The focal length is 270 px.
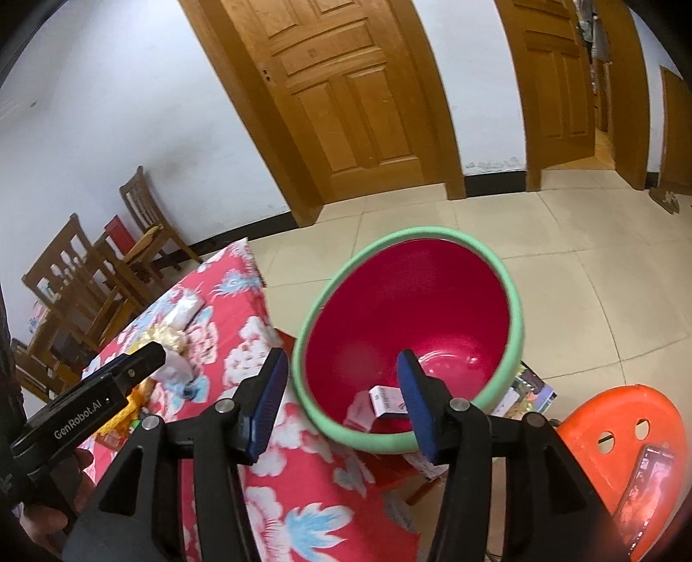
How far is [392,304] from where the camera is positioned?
1.280 ft

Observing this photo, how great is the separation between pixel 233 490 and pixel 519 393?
0.46m

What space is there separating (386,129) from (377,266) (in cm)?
122.8

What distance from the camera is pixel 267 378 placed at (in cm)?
9.3

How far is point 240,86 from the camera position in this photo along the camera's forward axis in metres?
0.97

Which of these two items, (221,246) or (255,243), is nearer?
(255,243)

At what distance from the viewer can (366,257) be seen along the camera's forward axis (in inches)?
13.40

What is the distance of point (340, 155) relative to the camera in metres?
1.42

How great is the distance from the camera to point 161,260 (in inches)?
76.05

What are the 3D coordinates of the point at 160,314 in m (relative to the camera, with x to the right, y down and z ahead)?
(-0.345, 0.053, 0.412)

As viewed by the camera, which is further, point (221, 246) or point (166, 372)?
point (221, 246)

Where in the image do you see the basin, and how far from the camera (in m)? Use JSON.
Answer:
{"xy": [515, 303], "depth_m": 0.194}

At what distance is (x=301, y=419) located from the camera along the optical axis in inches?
7.81

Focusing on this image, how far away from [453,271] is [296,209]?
134.3 centimetres

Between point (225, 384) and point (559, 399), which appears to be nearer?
point (225, 384)

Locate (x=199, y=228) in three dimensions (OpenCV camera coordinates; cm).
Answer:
(-110.0, -43.6, 177.0)

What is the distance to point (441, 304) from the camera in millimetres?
378

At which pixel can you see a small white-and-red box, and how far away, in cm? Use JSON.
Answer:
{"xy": [385, 400], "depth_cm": 37.7}

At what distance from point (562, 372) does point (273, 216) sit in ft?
5.42

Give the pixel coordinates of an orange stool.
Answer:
(623, 415)
